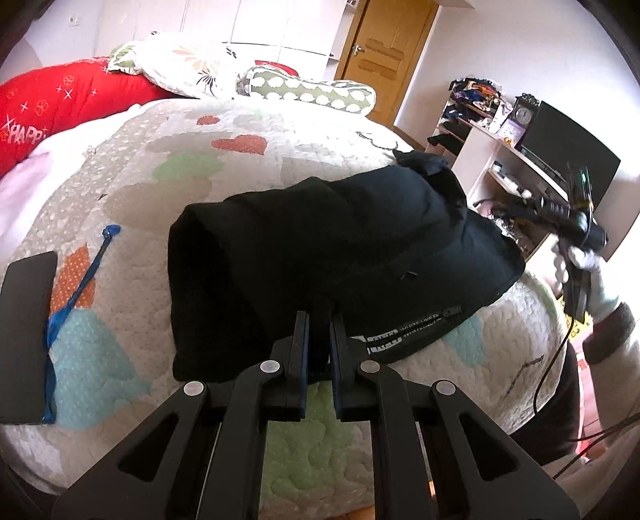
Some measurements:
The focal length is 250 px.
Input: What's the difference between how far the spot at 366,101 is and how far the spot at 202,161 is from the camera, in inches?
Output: about 14.6 in
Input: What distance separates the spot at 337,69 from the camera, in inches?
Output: about 84.8 in
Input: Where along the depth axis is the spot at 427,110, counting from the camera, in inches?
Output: about 90.2 in
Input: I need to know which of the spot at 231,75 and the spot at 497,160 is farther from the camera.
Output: the spot at 497,160
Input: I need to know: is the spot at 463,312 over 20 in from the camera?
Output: no
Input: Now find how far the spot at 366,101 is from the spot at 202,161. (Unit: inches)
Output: about 24.1 in
